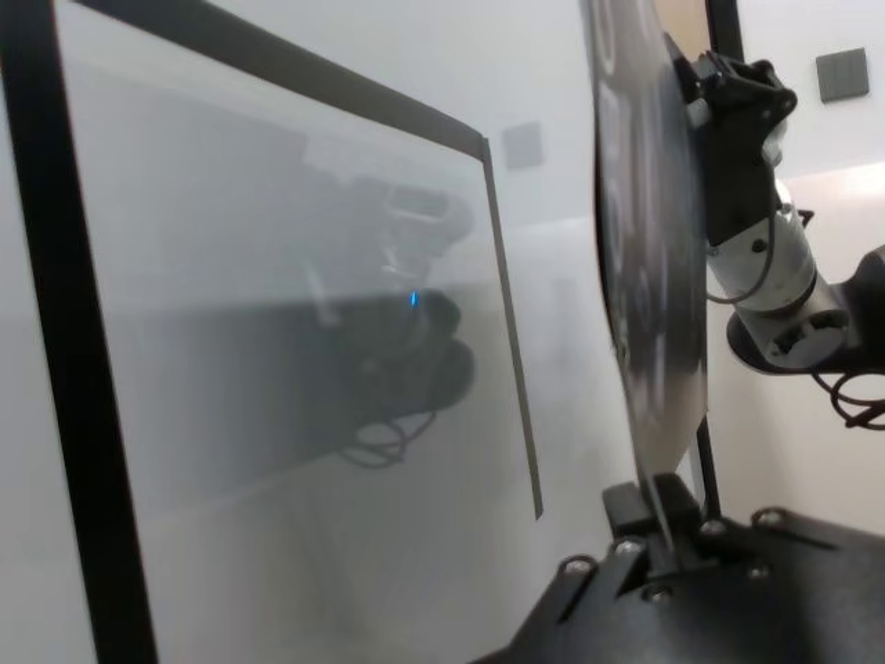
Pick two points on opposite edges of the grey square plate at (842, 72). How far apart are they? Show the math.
True size ≈ 9.2 cm
Opposite edges: (839, 51), (846, 99)
Size in the image = √((846 - 839)² + (99 - 51)²) = 49 px
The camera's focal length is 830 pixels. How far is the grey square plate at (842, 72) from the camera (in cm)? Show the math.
Depth = focal length × true size / size in the image = 830 × 9.2 / 49 = 155.8 cm
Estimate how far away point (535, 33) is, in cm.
59.7
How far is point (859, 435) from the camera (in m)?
1.50
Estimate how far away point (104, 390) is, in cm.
17.4
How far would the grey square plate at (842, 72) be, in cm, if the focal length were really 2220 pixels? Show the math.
Depth = focal length × true size / size in the image = 2220 × 9.2 / 49 = 416.8 cm
